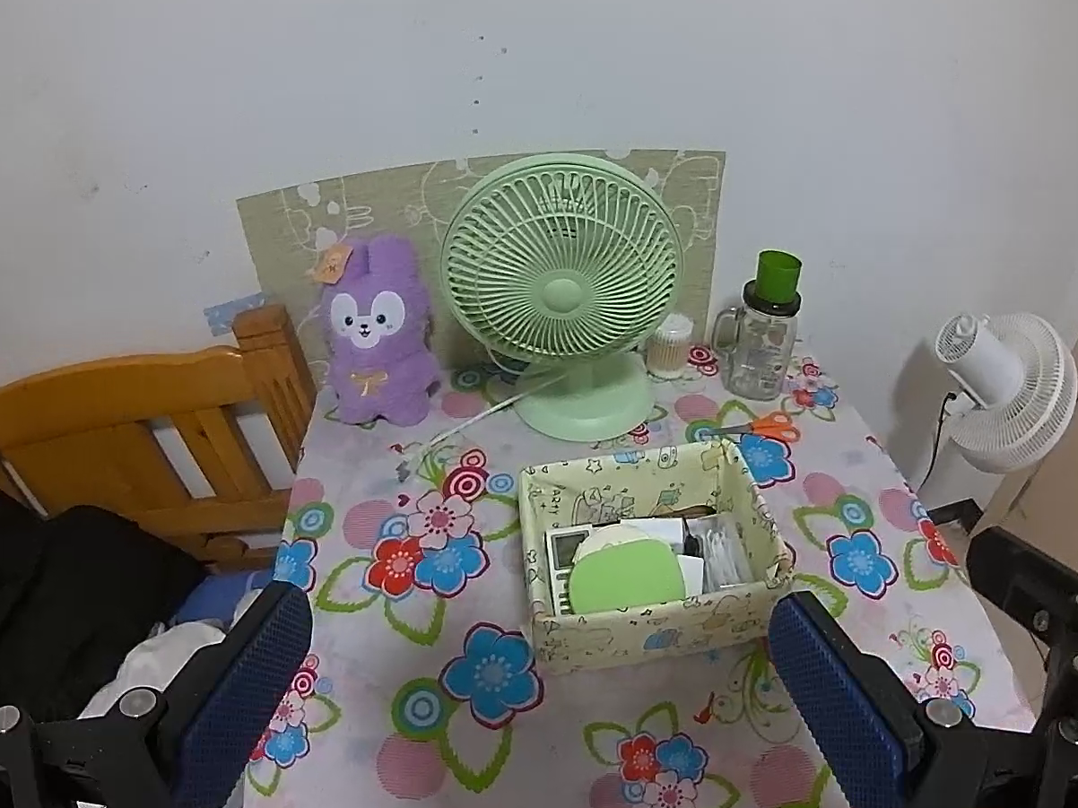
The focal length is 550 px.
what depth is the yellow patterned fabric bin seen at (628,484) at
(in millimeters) 492 millimeters
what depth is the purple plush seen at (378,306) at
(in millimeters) 604 millimeters
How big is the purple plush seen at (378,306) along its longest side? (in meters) 0.221 meters
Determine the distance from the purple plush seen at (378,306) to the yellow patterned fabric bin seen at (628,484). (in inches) 13.5 inches
